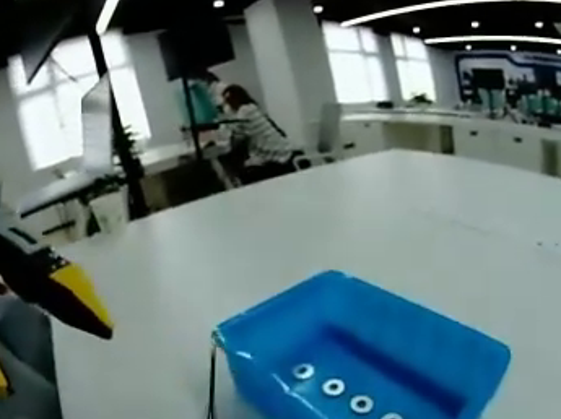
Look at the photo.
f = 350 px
Question: How far is the spot at x=197, y=109 from the spot at x=288, y=181 in centimeters?
Answer: 120

Question: How far is the spot at x=147, y=132 from the spot at x=451, y=93 in centimeters?
Answer: 619

Question: How far is the spot at x=155, y=129 from the spot at x=230, y=375 in centimeters?
Answer: 437

